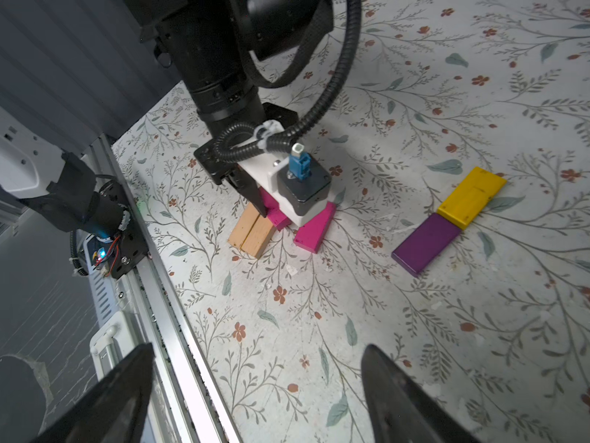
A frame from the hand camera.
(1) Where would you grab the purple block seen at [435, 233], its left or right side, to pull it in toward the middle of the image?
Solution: left
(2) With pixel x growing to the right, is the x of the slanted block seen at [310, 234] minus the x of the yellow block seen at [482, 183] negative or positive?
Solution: negative
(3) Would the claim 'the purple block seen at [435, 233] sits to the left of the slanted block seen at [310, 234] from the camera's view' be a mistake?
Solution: yes
